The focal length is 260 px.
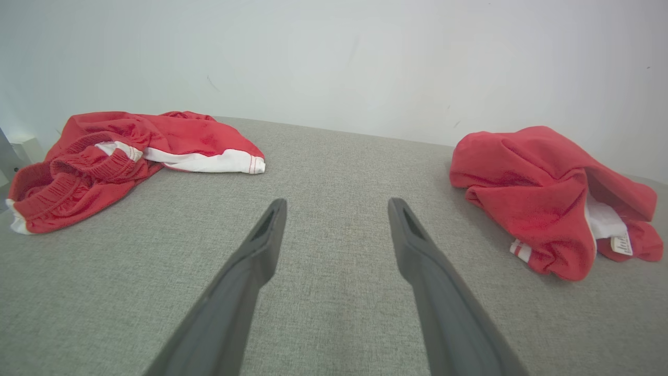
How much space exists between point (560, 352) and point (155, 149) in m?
0.41

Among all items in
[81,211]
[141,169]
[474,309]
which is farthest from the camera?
[141,169]

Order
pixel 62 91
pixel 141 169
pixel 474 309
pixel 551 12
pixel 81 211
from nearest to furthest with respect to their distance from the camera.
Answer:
pixel 474 309, pixel 81 211, pixel 141 169, pixel 551 12, pixel 62 91

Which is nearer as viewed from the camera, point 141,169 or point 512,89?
point 141,169

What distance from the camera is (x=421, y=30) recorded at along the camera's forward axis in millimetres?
497

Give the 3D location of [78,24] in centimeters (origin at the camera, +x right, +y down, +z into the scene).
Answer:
(-57.2, -39.2, 51.6)

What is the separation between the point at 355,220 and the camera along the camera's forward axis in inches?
9.65

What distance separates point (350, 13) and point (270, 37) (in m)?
0.17

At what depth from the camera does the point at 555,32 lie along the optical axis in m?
0.48

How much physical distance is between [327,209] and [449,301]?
19.4 centimetres

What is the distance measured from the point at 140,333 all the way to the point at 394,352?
16.5cm

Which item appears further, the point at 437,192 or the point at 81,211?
the point at 437,192

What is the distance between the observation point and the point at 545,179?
8.32 inches

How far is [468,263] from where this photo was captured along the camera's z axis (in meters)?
0.22

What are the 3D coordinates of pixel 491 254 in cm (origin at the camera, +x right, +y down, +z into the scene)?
(14.6, 5.1, 22.7)

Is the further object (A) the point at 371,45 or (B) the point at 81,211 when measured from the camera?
(A) the point at 371,45

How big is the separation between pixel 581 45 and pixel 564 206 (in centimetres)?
53.9

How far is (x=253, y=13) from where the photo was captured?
0.50 metres

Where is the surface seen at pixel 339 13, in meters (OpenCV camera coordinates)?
(0.013, -0.372, 0.491)

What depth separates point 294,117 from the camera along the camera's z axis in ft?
1.99

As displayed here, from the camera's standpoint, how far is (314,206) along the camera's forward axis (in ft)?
0.84

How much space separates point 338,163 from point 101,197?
25.2 centimetres

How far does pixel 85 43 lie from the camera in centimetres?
53.6
